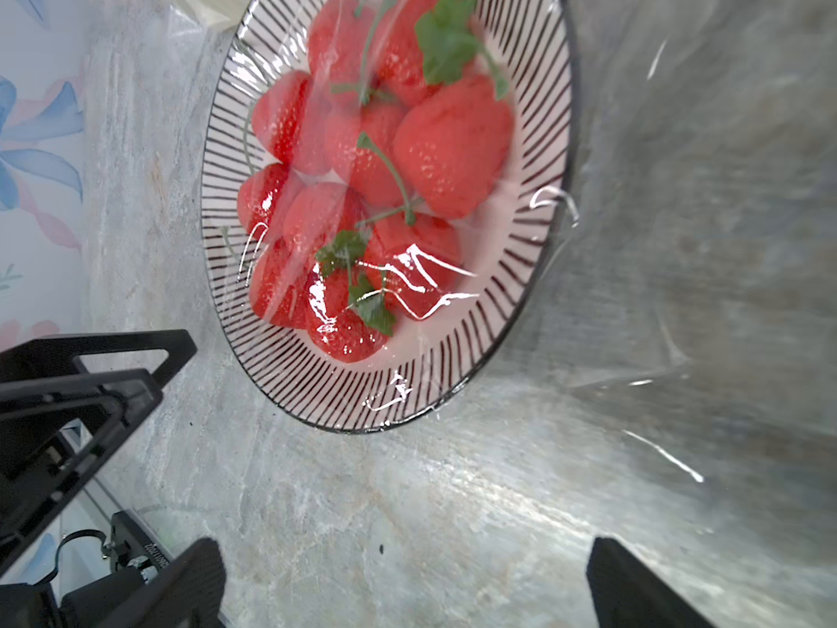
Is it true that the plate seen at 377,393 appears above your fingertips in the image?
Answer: Yes.
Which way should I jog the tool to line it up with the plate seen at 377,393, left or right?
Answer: Left.
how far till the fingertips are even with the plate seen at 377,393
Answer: About 7.6 cm.
